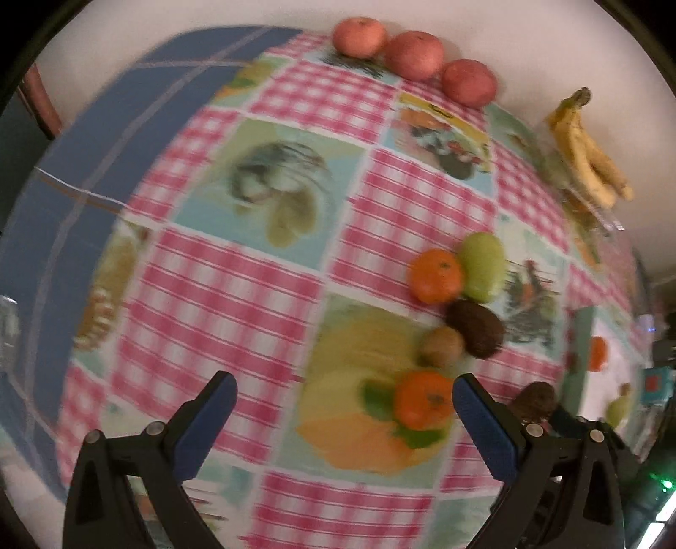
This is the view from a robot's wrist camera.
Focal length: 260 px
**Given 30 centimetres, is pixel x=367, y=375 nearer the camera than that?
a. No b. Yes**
b

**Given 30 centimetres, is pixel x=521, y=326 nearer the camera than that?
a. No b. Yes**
b

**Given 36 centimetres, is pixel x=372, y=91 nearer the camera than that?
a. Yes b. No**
a

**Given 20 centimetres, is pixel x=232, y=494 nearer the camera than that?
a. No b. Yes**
b

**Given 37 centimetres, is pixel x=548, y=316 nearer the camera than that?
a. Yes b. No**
a

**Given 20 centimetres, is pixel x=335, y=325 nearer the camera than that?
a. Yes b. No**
a

